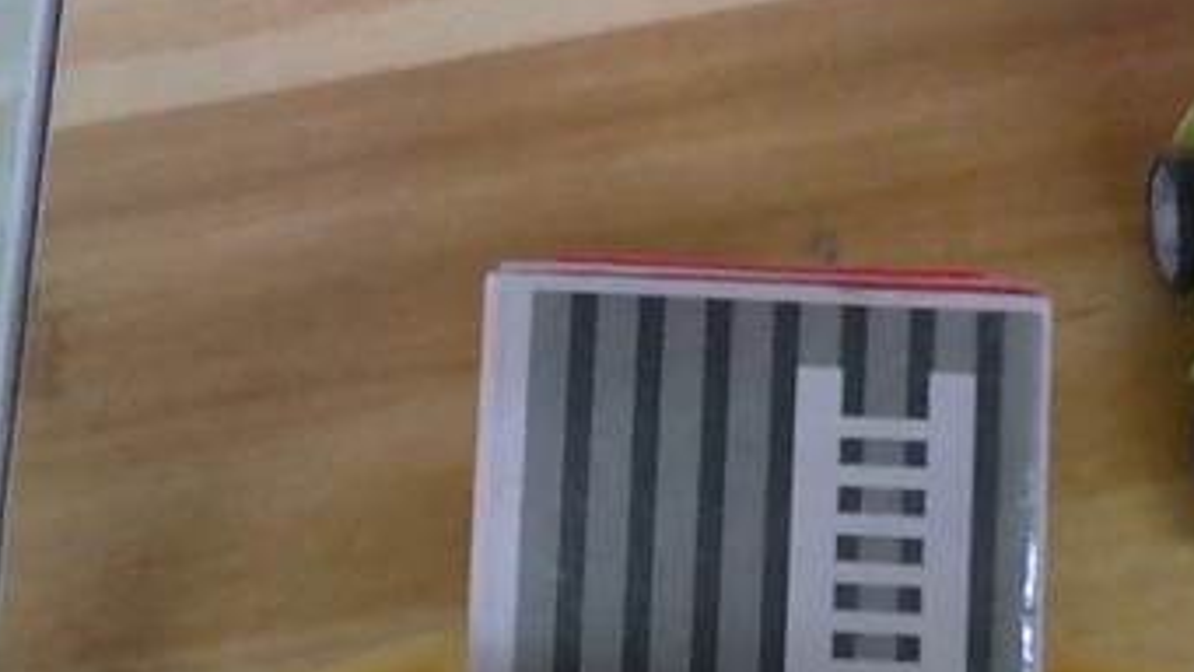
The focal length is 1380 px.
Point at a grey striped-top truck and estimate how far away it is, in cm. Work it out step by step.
Location: (761, 607)
Edge pixels: (470, 638), (1034, 657)
Size in the image = √((1034 − 470)² + (657 − 638)²) = 564 px
Real size ≈ 2.6 cm
Distance from the camera = focal length × real size / size in the image = 1380 × 2.6 / 564 = 6.4 cm
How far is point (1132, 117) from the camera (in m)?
0.14
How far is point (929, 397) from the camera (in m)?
0.06
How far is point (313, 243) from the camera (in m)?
0.15
